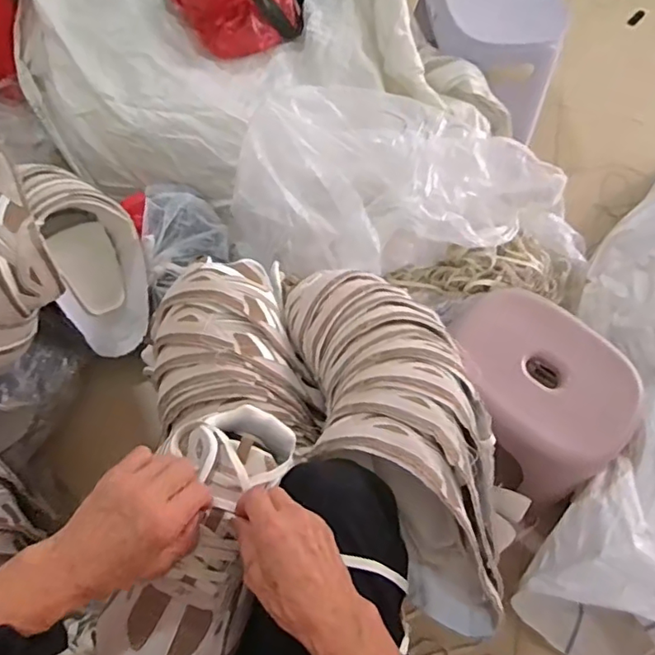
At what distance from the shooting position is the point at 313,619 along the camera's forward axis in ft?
1.14

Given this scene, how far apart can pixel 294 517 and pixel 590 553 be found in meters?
0.50

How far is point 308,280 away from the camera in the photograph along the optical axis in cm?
72.4

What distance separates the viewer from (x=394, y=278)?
3.092 ft

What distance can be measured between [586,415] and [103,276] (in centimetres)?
75.4

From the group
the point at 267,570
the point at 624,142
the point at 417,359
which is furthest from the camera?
the point at 624,142

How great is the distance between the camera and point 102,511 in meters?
0.37

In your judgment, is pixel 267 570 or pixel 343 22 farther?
pixel 343 22

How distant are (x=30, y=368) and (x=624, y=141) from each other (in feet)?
4.20

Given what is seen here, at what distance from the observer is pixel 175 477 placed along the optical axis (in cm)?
39.9

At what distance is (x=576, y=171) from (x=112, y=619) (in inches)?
46.86

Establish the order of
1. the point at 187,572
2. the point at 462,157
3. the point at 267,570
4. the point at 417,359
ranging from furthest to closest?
1. the point at 462,157
2. the point at 417,359
3. the point at 187,572
4. the point at 267,570

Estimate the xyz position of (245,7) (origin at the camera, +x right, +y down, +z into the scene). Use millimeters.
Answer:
(-140, -534, 961)

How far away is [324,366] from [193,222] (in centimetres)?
40.5

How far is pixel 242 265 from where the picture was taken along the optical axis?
69.4 cm

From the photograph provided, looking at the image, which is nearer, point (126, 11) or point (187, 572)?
point (187, 572)

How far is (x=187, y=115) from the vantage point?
0.94 meters

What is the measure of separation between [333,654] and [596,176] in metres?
1.14

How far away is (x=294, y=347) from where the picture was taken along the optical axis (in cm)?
68.2

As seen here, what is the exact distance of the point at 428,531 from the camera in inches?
22.36

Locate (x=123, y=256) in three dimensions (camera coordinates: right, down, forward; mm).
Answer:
(-332, -113, 887)

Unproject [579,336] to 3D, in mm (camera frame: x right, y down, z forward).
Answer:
(349, 15, 771)

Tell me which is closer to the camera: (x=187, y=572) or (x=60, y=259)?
(x=187, y=572)
